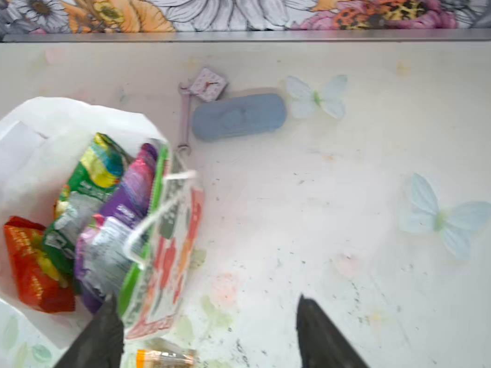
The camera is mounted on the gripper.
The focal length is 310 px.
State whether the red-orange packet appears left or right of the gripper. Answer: left
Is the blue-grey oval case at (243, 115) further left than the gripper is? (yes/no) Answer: No
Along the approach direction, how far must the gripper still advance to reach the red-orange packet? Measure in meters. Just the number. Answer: 0.148
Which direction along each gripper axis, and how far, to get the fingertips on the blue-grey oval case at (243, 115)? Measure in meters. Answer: 0.063 to the right, 0.113 down, 0.413 forward
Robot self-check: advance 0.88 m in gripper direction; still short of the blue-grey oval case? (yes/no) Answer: No
